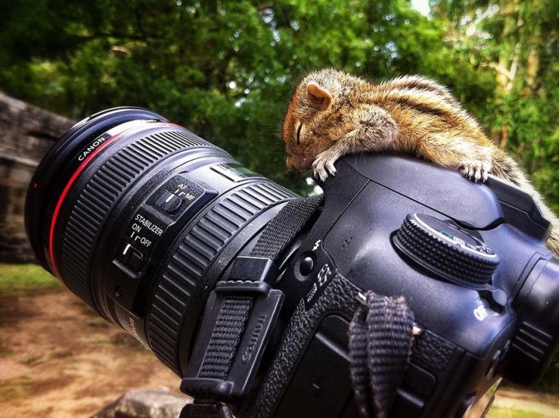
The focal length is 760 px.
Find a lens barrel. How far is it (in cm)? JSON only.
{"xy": [145, 220], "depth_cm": 30.0}
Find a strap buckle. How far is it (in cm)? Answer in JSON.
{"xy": [235, 331], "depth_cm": 24.7}
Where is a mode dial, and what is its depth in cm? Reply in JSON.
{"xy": [446, 250], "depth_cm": 22.1}
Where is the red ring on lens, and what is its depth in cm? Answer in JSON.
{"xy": [71, 183], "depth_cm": 32.5}
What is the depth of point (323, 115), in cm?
35.8
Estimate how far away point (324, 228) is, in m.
0.249
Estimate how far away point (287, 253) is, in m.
0.264
